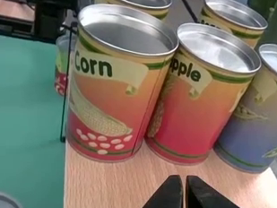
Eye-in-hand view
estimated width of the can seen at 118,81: 6 cm
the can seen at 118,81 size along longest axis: 11 cm
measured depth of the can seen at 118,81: 18 cm
